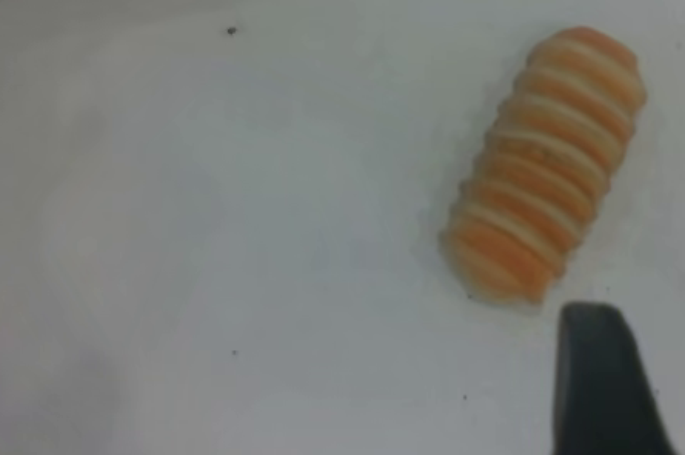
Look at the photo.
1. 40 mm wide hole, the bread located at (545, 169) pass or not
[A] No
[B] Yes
A
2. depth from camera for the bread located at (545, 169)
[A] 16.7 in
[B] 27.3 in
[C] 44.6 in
A
